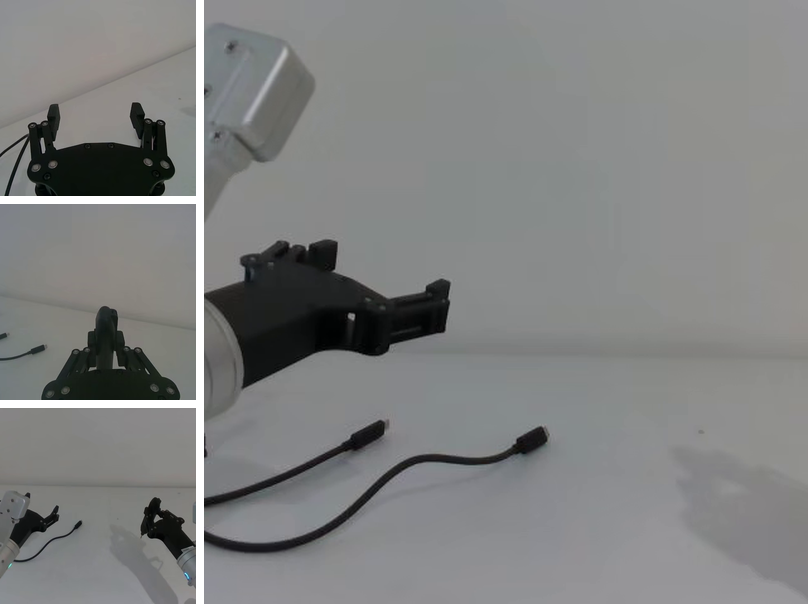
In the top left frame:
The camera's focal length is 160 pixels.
> What distance separates point (65, 178) from the camera? Use m.
0.098
> What distance separates point (187, 168) from the camera? Use m.
0.258
> What distance separates point (73, 21) from the camera? Use m.
0.400
